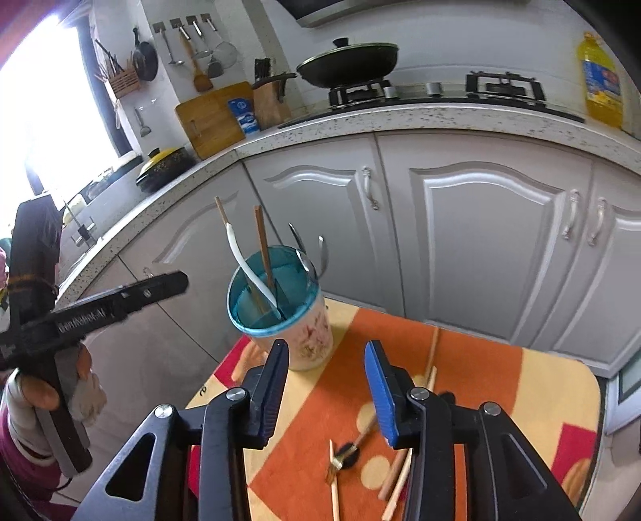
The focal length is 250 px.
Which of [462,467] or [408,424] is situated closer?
[408,424]

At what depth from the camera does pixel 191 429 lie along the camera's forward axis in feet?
0.21

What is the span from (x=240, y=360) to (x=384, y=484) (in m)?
0.30

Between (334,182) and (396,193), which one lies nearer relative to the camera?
(396,193)

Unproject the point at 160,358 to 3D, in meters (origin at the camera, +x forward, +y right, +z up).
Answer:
(0.599, -0.487, -0.224)

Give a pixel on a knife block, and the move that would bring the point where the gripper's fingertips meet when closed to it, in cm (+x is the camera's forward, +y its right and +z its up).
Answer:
(272, 100), offset (66.8, -20.8, 79.4)

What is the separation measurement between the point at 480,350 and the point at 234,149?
2.522 feet

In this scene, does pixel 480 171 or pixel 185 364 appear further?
pixel 185 364

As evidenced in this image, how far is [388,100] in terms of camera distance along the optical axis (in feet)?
1.36

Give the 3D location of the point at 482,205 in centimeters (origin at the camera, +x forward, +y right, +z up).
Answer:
(39.7, 31.7, 15.5)

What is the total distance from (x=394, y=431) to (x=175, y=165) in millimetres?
1041

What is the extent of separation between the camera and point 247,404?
2.96 inches

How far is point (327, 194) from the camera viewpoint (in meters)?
0.62

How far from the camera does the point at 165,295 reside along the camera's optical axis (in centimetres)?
15.8

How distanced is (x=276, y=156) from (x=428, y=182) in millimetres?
400

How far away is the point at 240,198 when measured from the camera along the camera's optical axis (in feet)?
2.38

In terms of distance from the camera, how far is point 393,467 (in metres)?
0.21

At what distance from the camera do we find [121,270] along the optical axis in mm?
469

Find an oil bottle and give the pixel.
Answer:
(601, 84)

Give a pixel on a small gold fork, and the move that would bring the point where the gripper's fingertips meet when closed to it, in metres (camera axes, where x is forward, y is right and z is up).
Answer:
(340, 461), offset (0.102, 0.020, -0.167)
